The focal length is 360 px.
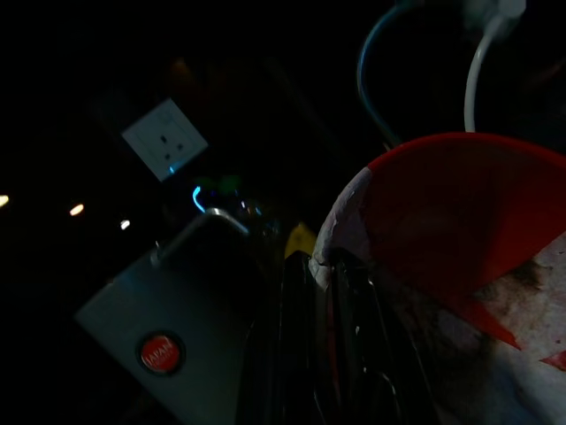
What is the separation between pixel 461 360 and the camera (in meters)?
0.136

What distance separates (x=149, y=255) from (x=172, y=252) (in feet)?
0.076

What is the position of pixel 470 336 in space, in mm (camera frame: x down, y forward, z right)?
(50, 139, 72)

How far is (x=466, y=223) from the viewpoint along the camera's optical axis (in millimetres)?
138

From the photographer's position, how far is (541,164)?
0.373ft

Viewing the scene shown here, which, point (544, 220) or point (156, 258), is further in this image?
point (156, 258)

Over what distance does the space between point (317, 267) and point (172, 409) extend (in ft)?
1.065

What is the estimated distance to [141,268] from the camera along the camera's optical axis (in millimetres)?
336

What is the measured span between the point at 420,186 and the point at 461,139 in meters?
0.021

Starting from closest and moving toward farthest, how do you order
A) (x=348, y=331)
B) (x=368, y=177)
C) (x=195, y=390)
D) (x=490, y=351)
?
(x=348, y=331) → (x=368, y=177) → (x=490, y=351) → (x=195, y=390)

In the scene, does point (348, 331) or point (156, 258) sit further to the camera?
point (156, 258)

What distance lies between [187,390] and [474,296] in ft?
0.939

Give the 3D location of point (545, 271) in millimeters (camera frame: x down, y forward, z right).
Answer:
(23, 131, 96)

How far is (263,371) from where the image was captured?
6.8cm

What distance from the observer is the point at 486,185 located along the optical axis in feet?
0.416

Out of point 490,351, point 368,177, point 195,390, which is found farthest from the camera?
point 195,390

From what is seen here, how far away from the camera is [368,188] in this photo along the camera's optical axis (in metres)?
0.115

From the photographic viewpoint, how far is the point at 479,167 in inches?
4.79

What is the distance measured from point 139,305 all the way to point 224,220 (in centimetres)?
12.2

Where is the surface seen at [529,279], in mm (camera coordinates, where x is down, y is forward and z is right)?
(27, 135, 92)

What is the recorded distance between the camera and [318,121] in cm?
50.8

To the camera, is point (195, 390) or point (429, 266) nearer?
point (429, 266)

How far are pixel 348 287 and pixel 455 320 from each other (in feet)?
0.279
